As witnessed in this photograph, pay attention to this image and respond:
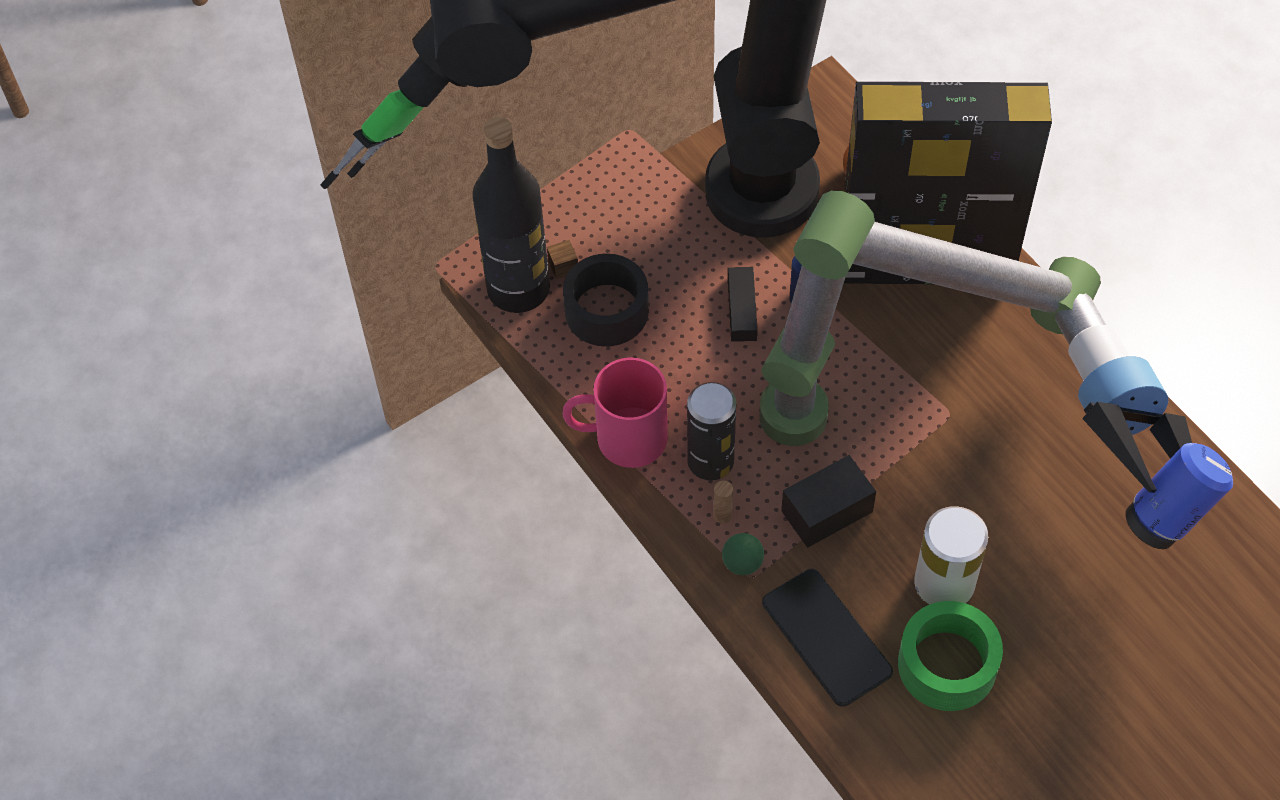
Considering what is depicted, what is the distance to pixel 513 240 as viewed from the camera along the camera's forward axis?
228.4cm

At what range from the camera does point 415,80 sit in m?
2.283

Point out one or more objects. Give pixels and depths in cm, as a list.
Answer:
- block (828, 501): 221.4 cm

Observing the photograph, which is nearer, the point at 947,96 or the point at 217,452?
the point at 947,96

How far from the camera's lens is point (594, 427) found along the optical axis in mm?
2291

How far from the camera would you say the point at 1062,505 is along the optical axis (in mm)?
2261

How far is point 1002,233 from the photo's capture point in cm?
232.6

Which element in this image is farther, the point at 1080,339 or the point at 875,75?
the point at 875,75

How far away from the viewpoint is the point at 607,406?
7.570 ft

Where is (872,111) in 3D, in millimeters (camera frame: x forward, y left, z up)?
(2165, -248, 308)

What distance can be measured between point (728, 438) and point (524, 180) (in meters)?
0.363

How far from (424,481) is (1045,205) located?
1129mm

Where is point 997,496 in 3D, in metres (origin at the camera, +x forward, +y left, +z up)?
(2.269, -0.400, -0.108)

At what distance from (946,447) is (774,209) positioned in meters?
0.365

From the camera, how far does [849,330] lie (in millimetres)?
2387

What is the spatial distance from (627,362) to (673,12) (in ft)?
2.453

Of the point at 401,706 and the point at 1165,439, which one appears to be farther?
the point at 401,706

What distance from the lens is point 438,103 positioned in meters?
2.640
